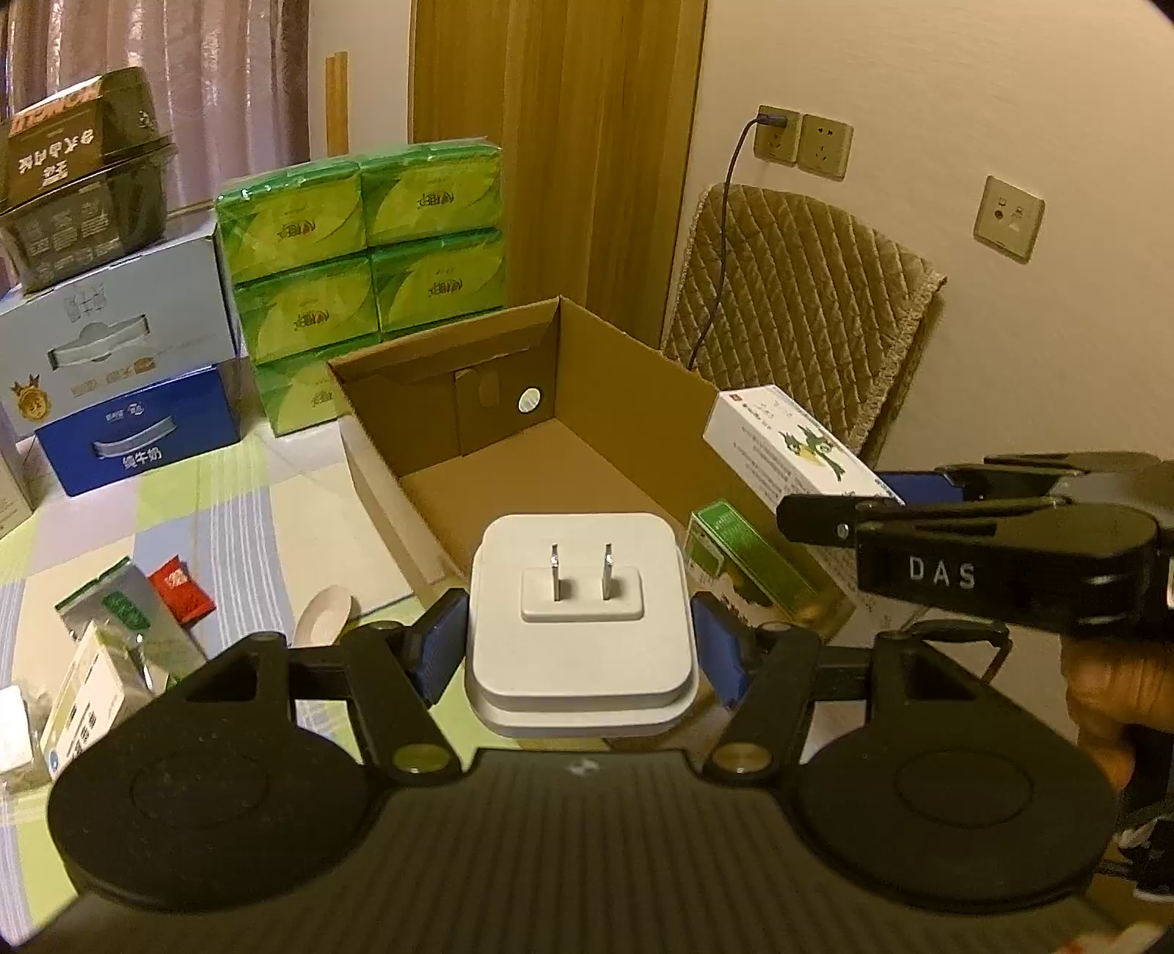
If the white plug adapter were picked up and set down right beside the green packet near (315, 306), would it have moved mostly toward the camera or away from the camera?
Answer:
away from the camera
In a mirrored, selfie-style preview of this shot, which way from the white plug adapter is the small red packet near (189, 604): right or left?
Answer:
right
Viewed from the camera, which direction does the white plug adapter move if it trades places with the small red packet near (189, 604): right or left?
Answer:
left
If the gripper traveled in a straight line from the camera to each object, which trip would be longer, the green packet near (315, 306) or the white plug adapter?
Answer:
the green packet
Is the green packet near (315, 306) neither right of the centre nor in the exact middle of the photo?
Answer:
yes
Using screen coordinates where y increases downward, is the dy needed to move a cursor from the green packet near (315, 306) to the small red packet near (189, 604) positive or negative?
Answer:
positive
